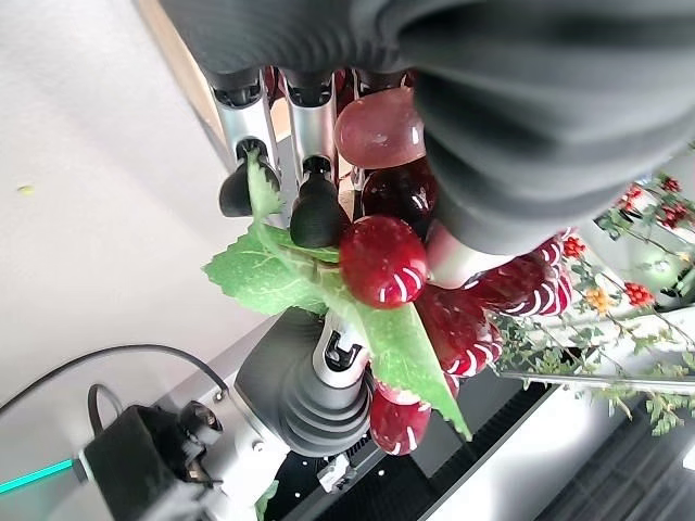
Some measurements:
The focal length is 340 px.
**Question:** Which is closer to the camera if you compare point (x=388, y=117) and point (x=482, y=203)?
**Answer:** Point (x=482, y=203).

**Question:** Distance from point (x=311, y=289) to point (x=369, y=145), in cm?
**Answer:** 6.3 cm.

**Question:** Let me know the depth of point (x=369, y=145). Give it in cm.
**Answer:** 11.9 cm.

**Question:** What distance separates point (x=311, y=289) from the camera, in cm?
**Answer:** 14.7 cm.

**Question:** Distance of point (x=324, y=388) from camera < 40 cm?
**Answer:** Yes.

**Question:** How far is point (x=575, y=150) from where the picture was taken, in cm?
**Answer:** 5.1 cm.

**Question:** What's the distance from my viewpoint to point (x=117, y=177), in cm?
**Answer:** 45.7 cm.

